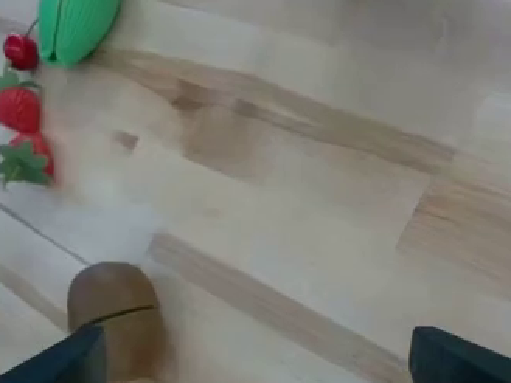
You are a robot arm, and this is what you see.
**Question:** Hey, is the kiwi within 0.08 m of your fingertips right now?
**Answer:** Nope

